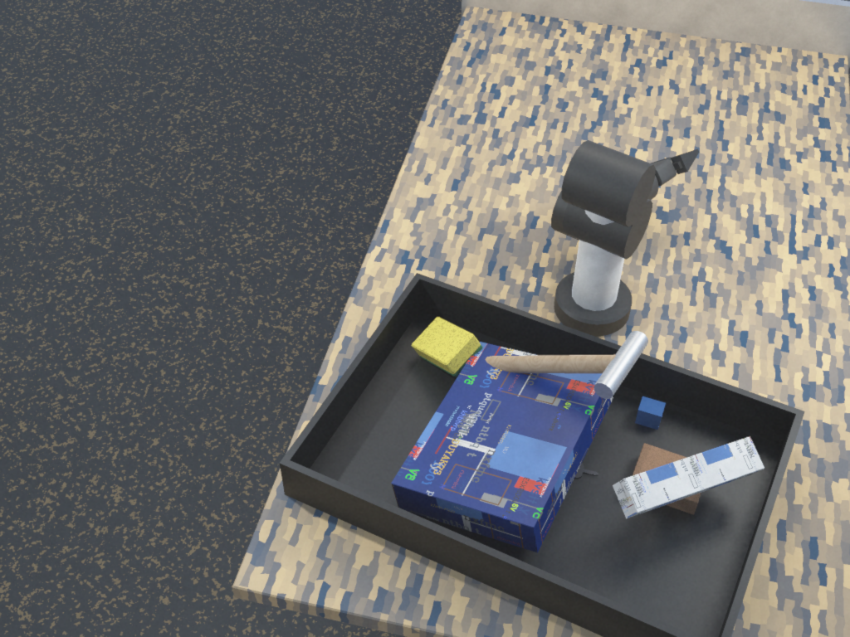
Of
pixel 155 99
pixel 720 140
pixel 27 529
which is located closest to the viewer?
pixel 720 140

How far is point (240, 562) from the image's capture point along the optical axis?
2360 mm

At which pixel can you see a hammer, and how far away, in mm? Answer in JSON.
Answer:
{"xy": [581, 364], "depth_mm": 1433}

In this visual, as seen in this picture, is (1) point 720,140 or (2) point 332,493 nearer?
(2) point 332,493

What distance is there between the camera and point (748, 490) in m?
1.47

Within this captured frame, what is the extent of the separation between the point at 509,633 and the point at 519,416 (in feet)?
0.95

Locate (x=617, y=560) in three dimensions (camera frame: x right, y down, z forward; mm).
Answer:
(251, 316, 1395)

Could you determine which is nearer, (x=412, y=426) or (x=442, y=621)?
(x=442, y=621)

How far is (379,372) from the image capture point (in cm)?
161.0

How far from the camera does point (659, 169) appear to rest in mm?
1738

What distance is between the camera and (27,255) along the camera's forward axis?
9.920 ft

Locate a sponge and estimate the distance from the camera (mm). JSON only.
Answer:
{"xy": [446, 346], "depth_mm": 1564}

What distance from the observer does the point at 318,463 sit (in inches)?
58.94

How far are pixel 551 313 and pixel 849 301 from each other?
0.48 meters

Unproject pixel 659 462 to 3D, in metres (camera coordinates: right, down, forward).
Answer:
(0.322, 0.197, 1.465)

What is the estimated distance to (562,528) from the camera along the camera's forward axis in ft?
4.68

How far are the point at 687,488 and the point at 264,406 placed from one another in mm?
1491

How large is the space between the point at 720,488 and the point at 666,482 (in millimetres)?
155

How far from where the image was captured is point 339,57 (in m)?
3.70
